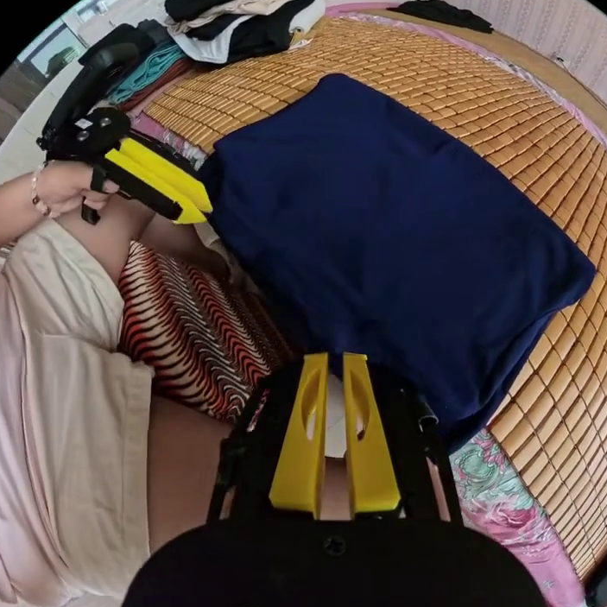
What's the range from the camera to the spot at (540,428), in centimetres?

Approximately 14.5 cm

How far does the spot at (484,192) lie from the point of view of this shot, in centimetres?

Approximately 22.8 cm

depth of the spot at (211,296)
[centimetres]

Approximately 42.3 cm

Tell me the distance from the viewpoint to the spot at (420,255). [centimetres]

Approximately 22.2 cm

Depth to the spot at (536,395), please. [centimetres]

Approximately 15.6 cm

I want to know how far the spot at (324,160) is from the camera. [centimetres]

Approximately 27.8 cm

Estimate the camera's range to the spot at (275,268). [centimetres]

Approximately 27.7 cm

